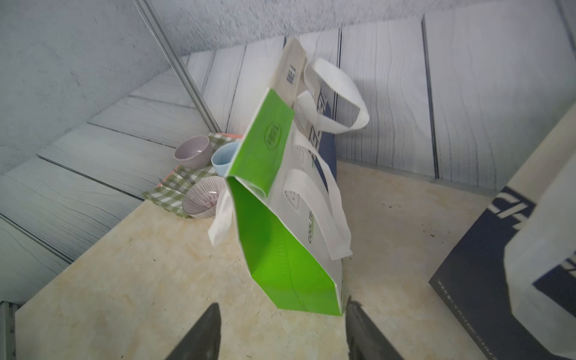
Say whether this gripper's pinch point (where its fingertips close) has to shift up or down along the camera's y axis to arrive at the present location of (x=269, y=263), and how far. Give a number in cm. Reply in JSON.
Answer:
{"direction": "down", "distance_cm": 2.3}

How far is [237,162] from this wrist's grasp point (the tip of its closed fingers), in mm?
79

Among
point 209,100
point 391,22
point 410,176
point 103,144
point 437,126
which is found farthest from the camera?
point 209,100

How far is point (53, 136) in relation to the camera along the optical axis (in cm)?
48.2

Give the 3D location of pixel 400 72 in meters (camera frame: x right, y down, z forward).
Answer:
(0.189, -0.180, 0.327)

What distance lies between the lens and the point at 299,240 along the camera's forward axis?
0.158m

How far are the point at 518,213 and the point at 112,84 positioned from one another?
0.796 metres

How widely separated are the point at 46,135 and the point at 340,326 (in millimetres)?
732

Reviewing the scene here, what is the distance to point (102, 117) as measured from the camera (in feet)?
1.768

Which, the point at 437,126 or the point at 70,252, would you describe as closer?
the point at 437,126

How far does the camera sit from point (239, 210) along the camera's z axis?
146 mm

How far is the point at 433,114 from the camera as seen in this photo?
0.337 metres

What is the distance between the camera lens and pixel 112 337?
0.366 meters

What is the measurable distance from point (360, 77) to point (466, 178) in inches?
10.25

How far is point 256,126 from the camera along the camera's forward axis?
0.150 meters

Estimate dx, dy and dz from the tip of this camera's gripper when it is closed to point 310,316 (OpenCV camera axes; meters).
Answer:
(0.039, 0.126, 0.209)

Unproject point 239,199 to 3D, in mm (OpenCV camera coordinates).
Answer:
(-31, 5, 141)

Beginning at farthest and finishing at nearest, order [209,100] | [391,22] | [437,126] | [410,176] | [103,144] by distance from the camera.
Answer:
[209,100], [103,144], [410,176], [437,126], [391,22]

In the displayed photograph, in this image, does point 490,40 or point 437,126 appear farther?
point 437,126

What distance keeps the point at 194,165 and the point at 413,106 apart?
54.1cm

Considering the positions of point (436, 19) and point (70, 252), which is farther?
point (70, 252)

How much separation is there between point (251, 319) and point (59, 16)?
2.349 ft

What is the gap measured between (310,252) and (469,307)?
20.2 cm

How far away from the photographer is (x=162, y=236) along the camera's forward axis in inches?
19.19

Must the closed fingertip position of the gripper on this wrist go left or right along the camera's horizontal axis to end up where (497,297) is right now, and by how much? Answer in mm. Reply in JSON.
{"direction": "right", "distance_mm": 197}

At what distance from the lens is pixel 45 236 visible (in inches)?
20.14

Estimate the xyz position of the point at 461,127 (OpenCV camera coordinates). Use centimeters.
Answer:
(28.5, -9.5, 32.3)
